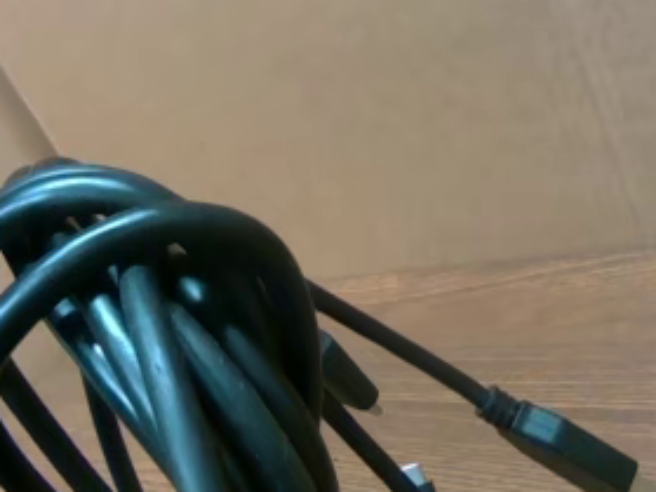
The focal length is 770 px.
Find the depth of the spot at pixel (631, 234). Reply in plain English.
The spot at pixel (631, 234) appears at a camera distance of 567 millimetres.
the camera and the spot at pixel (288, 293) less than 50 millimetres apart?
no
the spot at pixel (241, 479) vs the spot at pixel (469, 262), which is further away
Reply in plain English.
Of the spot at pixel (241, 479) and the spot at pixel (469, 262), the one with the larger depth is the spot at pixel (469, 262).
What distance separates the spot at pixel (614, 100) from the camera? Reply in plain English.
From the viewpoint of this photo, the spot at pixel (614, 100) is 513 millimetres away.
